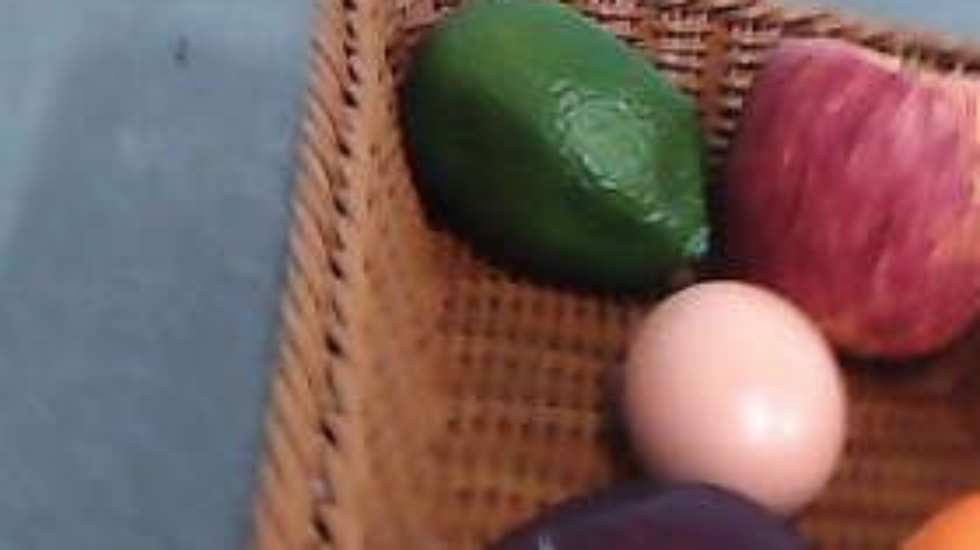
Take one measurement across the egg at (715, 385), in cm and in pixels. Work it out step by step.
Physical size ≈ 4.5 cm
Edge pixels: (627, 360), (849, 423)
Apparent size = √((849 - 627)² + (423 - 360)²) = 231 px
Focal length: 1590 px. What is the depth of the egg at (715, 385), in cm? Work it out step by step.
Depth = focal length × physical size / apparent size = 1590 × 4.5 / 231 = 31.0 cm
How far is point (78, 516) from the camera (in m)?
0.29
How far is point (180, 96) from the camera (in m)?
0.43
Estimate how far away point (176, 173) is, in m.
0.40
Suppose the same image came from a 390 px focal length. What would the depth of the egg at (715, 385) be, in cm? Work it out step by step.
Depth = focal length × physical size / apparent size = 390 × 4.5 / 231 = 7.6 cm
